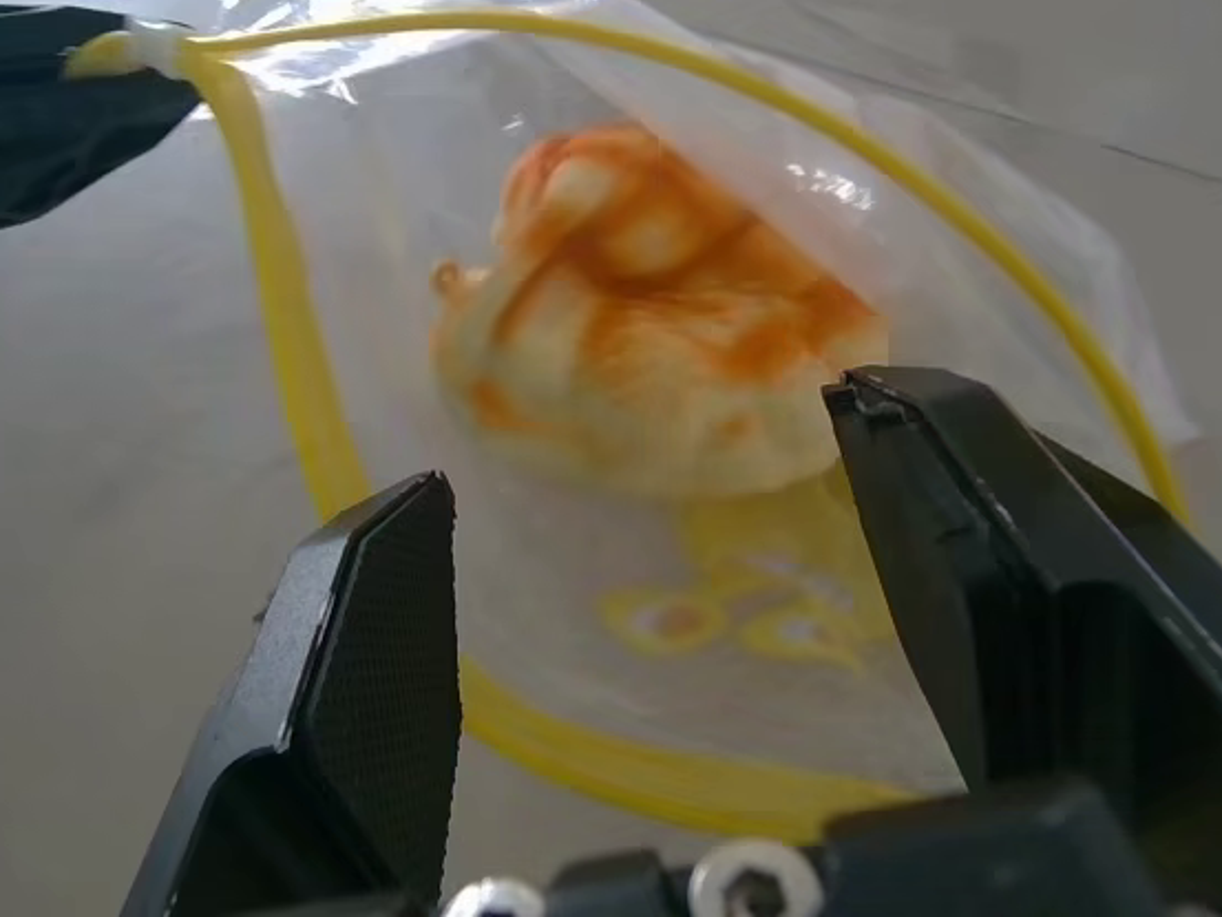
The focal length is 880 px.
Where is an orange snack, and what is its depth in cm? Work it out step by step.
Position in the image: (646, 343)
Edge pixels: (553, 472), (750, 211)
Apparent size = sqrt((750 - 553)^2 + (472 - 211)^2) = 327 px
Actual size ≈ 6.9 cm
Depth = focal length * actual size / apparent size = 880 * 6.9 / 327 = 18.6 cm
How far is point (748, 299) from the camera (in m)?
0.178
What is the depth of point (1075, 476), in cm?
6.6
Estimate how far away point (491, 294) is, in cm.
18.2
